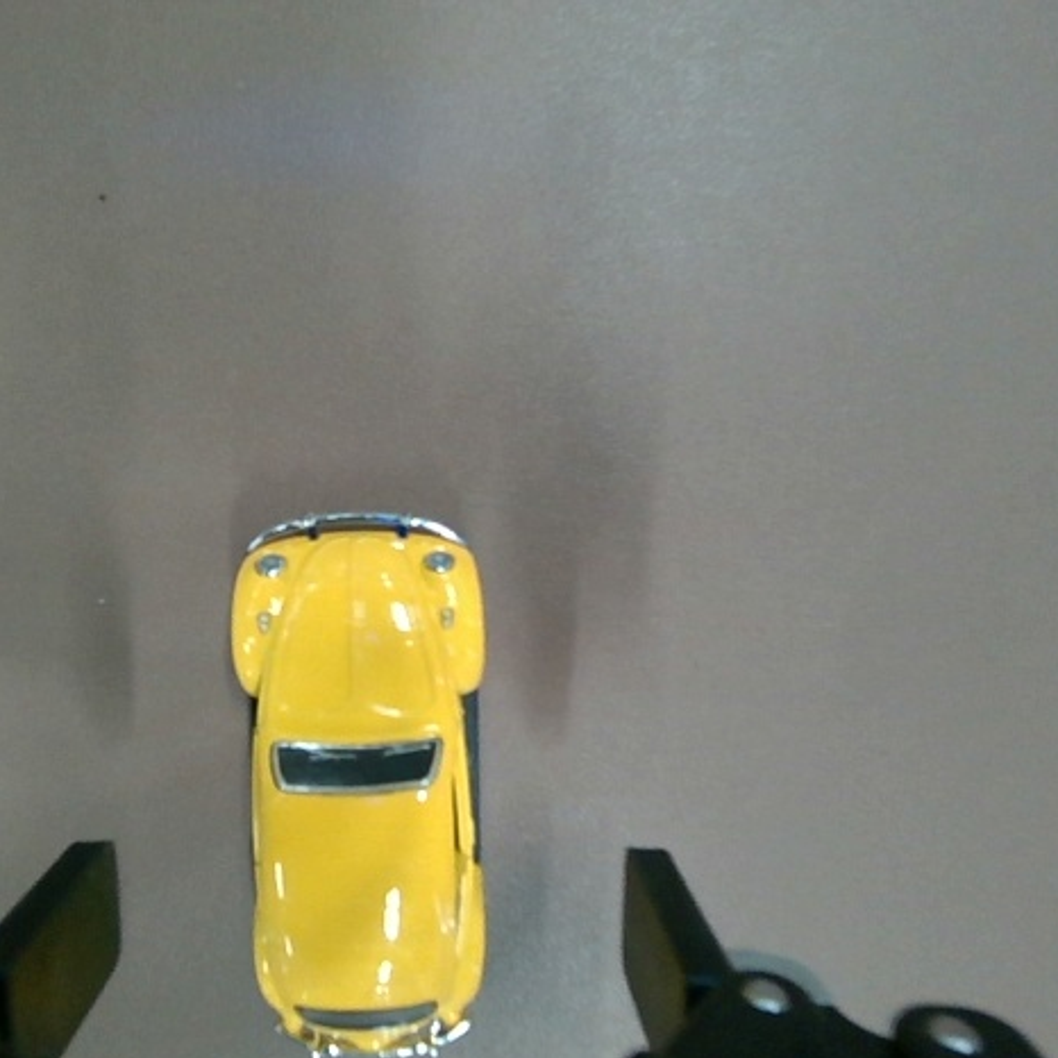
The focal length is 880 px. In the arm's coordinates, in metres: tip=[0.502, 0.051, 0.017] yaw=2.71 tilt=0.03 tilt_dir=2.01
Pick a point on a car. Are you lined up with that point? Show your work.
Car: at (359, 775)
Going straight down, the gripper lands at: (379, 868)
Error right in the picture ≈ -0.002 m
Error up in the picture ≈ 0.022 m
Picture right, in the arm's axes = (cos(yaw), sin(yaw)) = (cos(2.71), sin(2.71)) = (-0.908, 0.418)
Picture up, in the arm's axes = (-sin(yaw), cos(yaw)) = (-0.418, -0.908)
Move = error right × picture right + error up × picture up = -0.002 × (-0.908, 0.418) + 0.022 × (-0.418, -0.908) = (-0.007, -0.021) m
Goal = tip + move = (0.502, 0.051) + (-0.007, -0.021) = (0.495, 0.030) m
Length of the move = √((-0.007)² + (-0.021)²) = 0.022 m
Lined up (within 0.02 m)? 0.022 ≥ 0.02, so no
